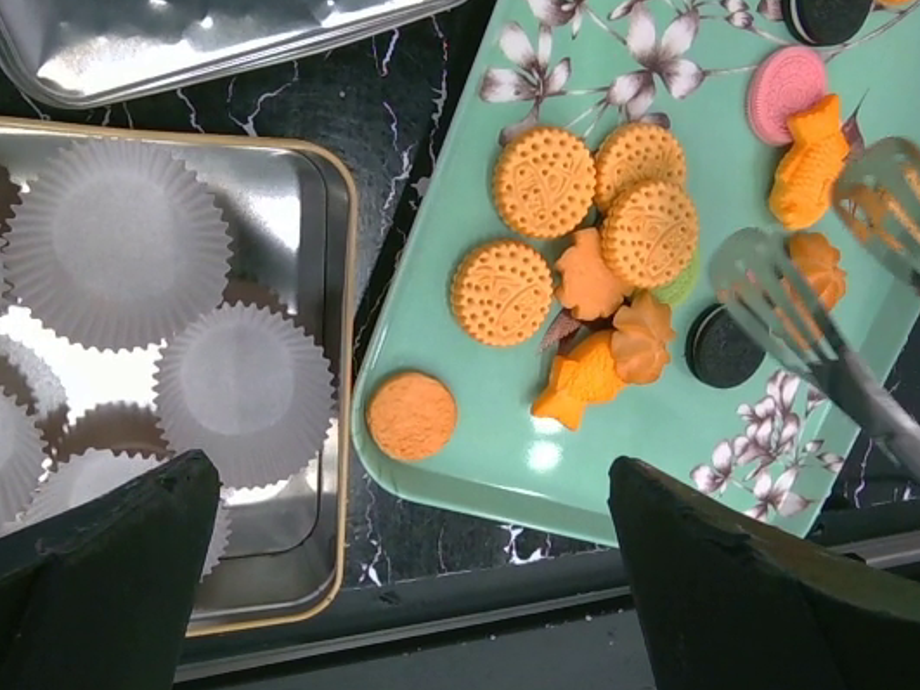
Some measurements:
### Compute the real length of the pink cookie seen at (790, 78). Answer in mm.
48 millimetres.

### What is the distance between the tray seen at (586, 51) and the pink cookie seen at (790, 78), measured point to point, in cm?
11 centimetres.

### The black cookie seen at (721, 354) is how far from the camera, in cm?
35 centimetres.

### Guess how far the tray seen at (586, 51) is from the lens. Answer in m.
0.29 metres.

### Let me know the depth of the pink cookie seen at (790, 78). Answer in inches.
13 inches.

